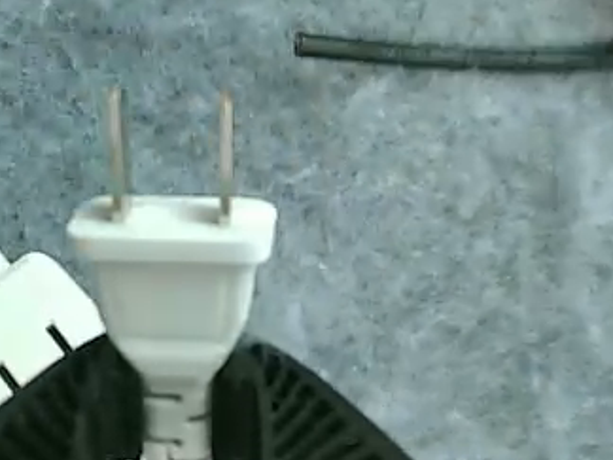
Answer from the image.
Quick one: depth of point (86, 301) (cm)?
Looks like 17.9 cm.
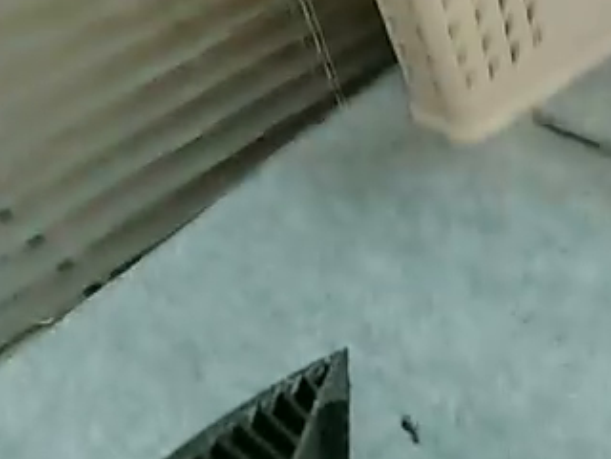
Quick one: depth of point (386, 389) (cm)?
Looks like 34.4 cm.
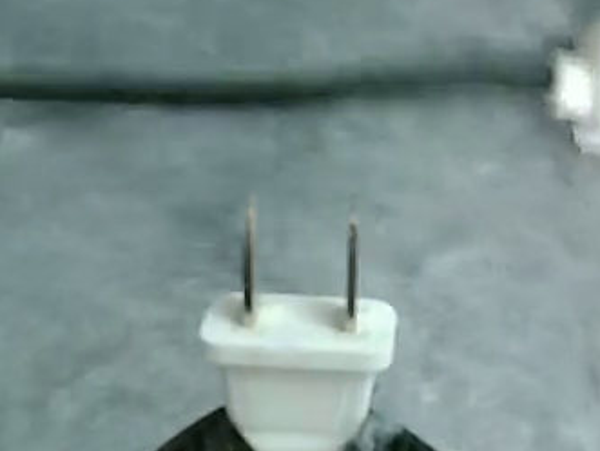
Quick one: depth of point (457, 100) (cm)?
Looks like 20.1 cm.
